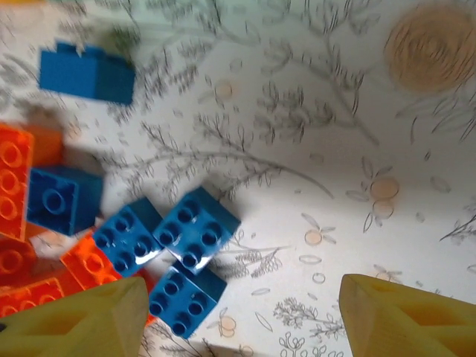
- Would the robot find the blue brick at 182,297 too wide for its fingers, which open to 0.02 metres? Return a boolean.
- true
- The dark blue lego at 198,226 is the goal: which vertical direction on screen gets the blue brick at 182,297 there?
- up
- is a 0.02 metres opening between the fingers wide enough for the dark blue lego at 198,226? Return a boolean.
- false
